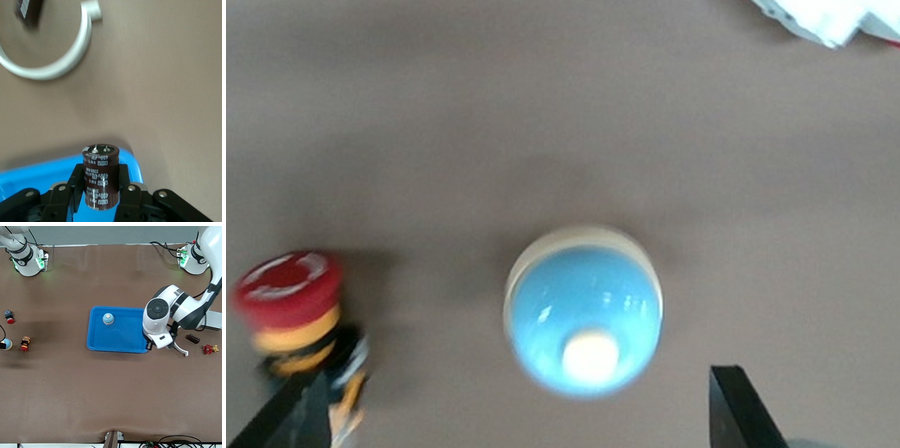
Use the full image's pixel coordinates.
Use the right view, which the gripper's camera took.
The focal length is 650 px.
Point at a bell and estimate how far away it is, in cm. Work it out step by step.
Position in the image: (585, 310)
Edge pixels: (583, 226), (583, 396)
Apparent size = 396 - 226 = 170 px
Actual size ≈ 6.4 cm
Depth = focal length × actual size / apparent size = 650 × 6.4 / 170 = 24.5 cm
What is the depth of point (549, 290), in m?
0.23
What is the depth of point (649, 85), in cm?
24.3
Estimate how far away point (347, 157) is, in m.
0.25
